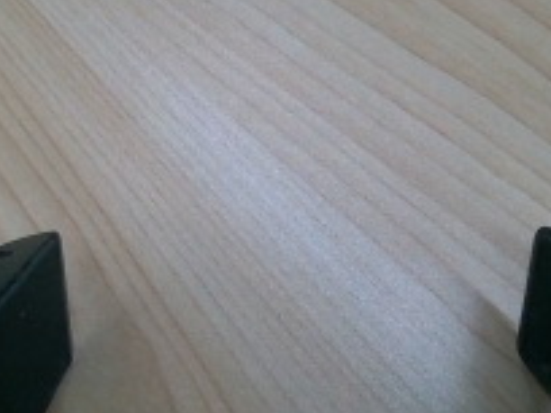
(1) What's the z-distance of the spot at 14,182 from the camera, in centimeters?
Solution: 11.6 centimeters
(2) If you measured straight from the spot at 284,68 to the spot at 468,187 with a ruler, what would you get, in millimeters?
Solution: 48 millimeters
